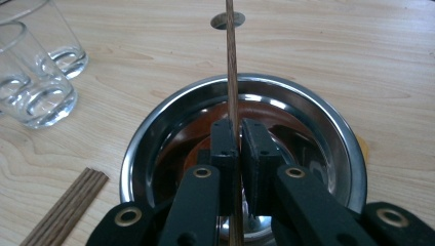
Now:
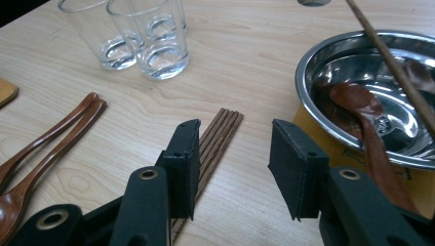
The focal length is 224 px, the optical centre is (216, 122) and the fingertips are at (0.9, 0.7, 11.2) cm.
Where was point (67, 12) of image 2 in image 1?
out of view
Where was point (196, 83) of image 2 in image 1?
[75, 132]
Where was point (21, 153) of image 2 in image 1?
out of view
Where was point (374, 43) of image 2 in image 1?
[229, 91]
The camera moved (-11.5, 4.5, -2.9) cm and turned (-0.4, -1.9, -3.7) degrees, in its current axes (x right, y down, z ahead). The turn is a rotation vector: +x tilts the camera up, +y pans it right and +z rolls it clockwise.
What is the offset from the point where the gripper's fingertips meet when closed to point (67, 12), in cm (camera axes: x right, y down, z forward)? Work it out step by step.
Match in image 1: out of view, so can't triangulate
Depth by eye ≈ 24.1 cm
Right of the camera ≈ -16.3 cm
Down from the camera ≈ -12.0 cm
Offset = (right, down, depth) − fingertips = (-16.3, -12.0, 24.1) − (0.9, 0.7, 11.2) = (-17.2, -12.7, 12.9) cm
Would the fingertips close on that exact spot? no
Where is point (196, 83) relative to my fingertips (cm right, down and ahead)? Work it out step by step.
Match in image 1: (75, 132)
Lens distortion: small
Corrected for the turn = (75, 132) rotated by (0.4, 1.9, 3.7) degrees = (85, 122)
Shift in x = 85 − 196 = -111 px
Pixels from centre = 85 − 216 = -131 px
Depth = (focal length × move right − pixels from centre × move ahead) / shift = (224 × (-11.5) − (-131) × (-2.9)) / (-111) = (-2576 − 379.9) / (-111) = -2955.9 / (-111) = 26.6 cm
Right of the camera = (x − centre x) × depth / focal length = (196 − 216) × 26.6 / 224 = -2.4 cm
Down from the camera = (y − centre y) × depth / focal length = (83 − 122) × 26.6 / 224 = -4.6 cm
Offset = (right, down, depth) − fingertips = (-2.4, -4.6, 26.6) − (0.9, 0.7, 11.2) = (-3.3, -5.3, 15.4) cm
Would the fingertips close on that exact spot? no
